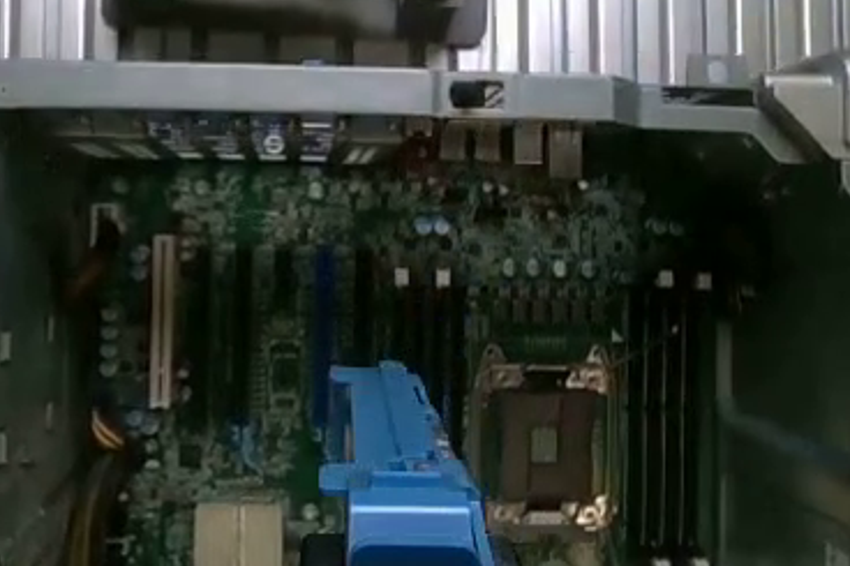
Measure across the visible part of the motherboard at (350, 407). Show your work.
True span ≈ 31.6 cm
Edge pixels: (93, 404), (707, 413)
Span in pixels = √((707 - 93)² + (413 - 404)²) = 614 px
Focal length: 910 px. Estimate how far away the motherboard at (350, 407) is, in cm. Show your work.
Depth = focal length × true span / span in pixels = 910 × 31.6 / 614 = 46.8 cm
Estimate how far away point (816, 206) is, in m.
0.384
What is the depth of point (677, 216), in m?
0.479
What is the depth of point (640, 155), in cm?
47.9
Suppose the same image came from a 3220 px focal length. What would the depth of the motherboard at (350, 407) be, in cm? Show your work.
Depth = focal length × true span / span in pixels = 3220 × 31.6 / 614 = 165.7 cm
